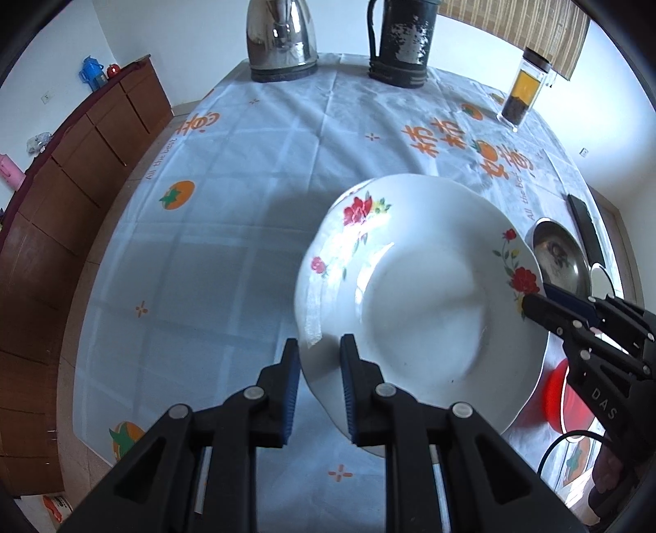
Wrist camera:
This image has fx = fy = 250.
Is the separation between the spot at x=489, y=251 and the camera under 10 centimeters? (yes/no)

no

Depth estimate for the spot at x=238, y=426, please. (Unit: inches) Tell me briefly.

Seen from the camera, the spot at x=238, y=426 lies at a depth of 2.4 inches.

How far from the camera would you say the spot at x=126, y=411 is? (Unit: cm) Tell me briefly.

The range from the camera to the spot at x=126, y=411 is 19.1 centimeters.

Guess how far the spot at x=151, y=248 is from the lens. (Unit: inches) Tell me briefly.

In this image, the depth of the spot at x=151, y=248 is roughly 10.4 inches.

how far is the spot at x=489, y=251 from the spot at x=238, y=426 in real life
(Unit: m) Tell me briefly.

Taking depth into account, the spot at x=238, y=426 and the spot at x=489, y=251 are 0.185 meters apart.

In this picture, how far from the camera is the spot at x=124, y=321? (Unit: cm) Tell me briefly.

From the viewpoint of this photo, the spot at x=124, y=321 is 22.9 centimeters away.

